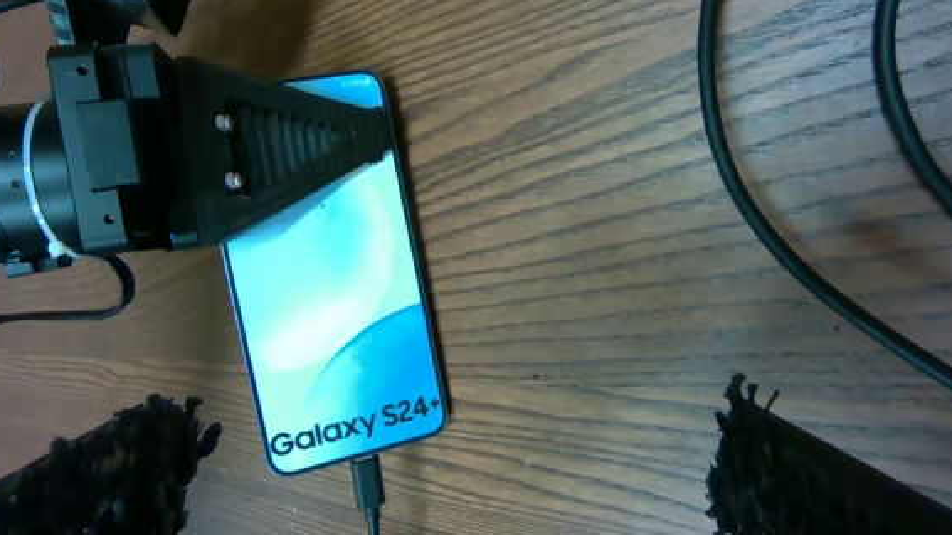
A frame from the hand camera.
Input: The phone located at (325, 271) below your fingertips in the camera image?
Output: No.
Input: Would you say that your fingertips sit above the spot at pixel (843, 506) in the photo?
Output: Yes.
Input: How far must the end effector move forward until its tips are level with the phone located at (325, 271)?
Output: About 0.131 metres.
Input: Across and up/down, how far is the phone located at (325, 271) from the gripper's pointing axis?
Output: Left: 0.058 metres; down: 0.041 metres.
